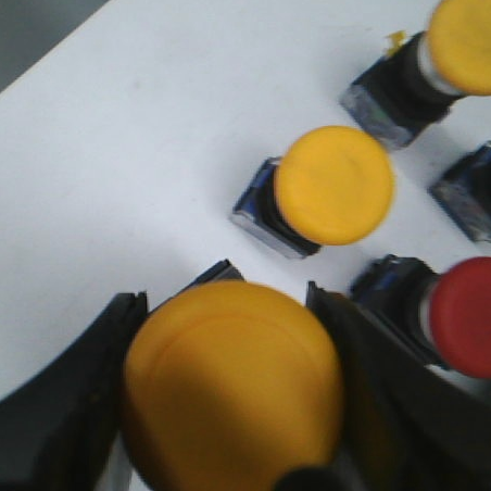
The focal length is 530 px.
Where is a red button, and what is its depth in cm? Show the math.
Location: (486, 309)
Edges: (486, 257), (486, 377)
Span in the image = 377 - 257 = 120 px
Physical span ≈ 3.6 cm
Distance = focal length · physical span / span in the image = 530 · 3.6 / 120 = 15.9 cm
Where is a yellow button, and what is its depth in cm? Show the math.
Location: (231, 403)
Edges: (125, 385), (341, 385)
Span in the image = 341 - 125 = 216 px
Physical span ≈ 3.9 cm
Distance = focal length · physical span / span in the image = 530 · 3.9 / 216 = 9.6 cm
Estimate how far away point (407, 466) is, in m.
0.070
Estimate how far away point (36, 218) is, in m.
0.218
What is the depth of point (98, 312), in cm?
21.8
